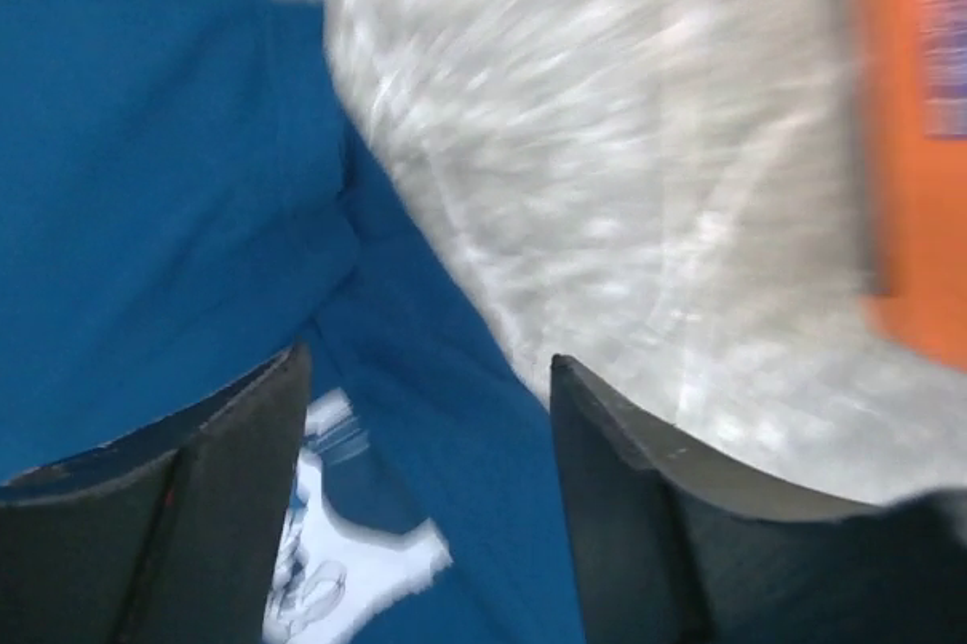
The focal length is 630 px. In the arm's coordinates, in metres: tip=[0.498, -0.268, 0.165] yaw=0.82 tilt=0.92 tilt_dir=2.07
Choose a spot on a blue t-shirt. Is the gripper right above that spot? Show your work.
Blue t-shirt: pixel (170, 206)
Spot straight below the gripper: (321, 322)
Offset right in the picture ≈ -0.062 m
Offset up in the picture ≈ 0.047 m
Picture right, in the arm's axes = (cos(yaw), sin(yaw)) = (cos(0.82), sin(0.82)) = (0.682, 0.731)
Picture up, in the arm's axes = (-sin(yaw), cos(yaw)) = (-0.731, 0.682)
Move = offset right × picture right + offset up × picture up = -0.062 × (0.682, 0.731) + 0.047 × (-0.731, 0.682) = (-0.077, -0.013) m
New position = tip + move = (0.498, -0.268) + (-0.077, -0.013) = (0.421, -0.281) m
Distance to move = √((-0.077)² + (-0.013)²) = 0.078 m
Lined up (within 0.02 m)? 0.078 ≥ 0.02, so no
